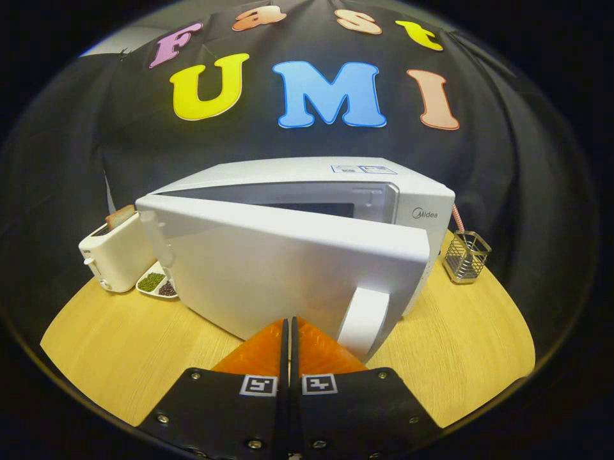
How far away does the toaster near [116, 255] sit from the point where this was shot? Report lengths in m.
The depth of the toaster near [116, 255] is 0.33 m.
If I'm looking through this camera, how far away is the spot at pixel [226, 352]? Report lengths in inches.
Along the camera's viewing axis, the spot at pixel [226, 352] is 9 in out.
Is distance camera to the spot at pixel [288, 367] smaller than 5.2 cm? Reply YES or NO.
NO
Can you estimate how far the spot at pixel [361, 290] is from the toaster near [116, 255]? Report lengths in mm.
Measured point to point, the toaster near [116, 255] and the spot at pixel [361, 290] are 511 mm apart.
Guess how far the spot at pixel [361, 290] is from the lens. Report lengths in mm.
In camera coordinates, the spot at pixel [361, 290] has a depth of 120 mm.
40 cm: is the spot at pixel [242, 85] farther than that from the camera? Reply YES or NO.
YES
